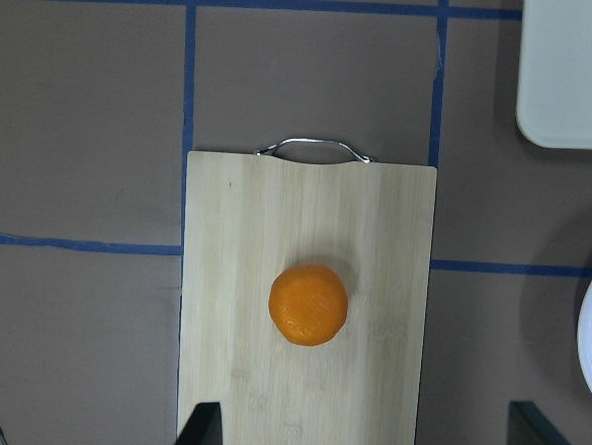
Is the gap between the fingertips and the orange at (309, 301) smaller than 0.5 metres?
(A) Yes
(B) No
A
